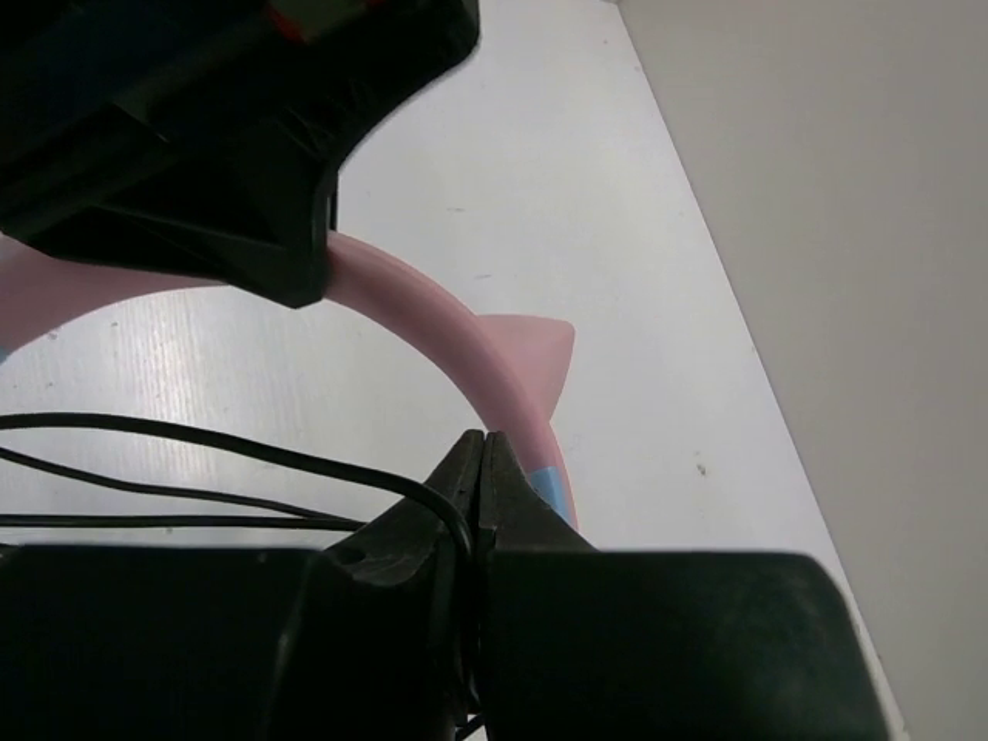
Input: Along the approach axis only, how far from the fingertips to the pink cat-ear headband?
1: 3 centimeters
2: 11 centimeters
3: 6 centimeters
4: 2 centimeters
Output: 1
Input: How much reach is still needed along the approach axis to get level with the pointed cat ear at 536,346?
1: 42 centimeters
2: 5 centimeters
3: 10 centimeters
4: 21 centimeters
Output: 2
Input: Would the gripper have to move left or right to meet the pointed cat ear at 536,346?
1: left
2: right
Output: 2
